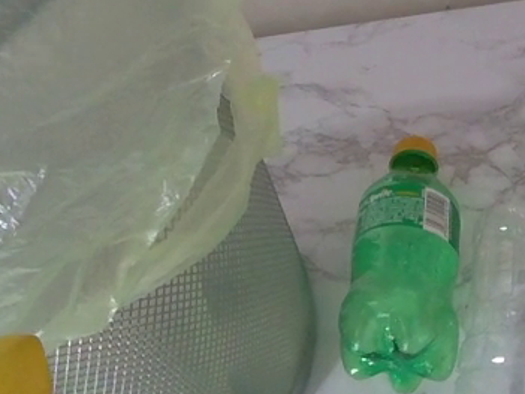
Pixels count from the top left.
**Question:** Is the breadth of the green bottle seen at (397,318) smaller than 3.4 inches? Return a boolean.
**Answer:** True

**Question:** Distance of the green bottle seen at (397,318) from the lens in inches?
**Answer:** 11.3

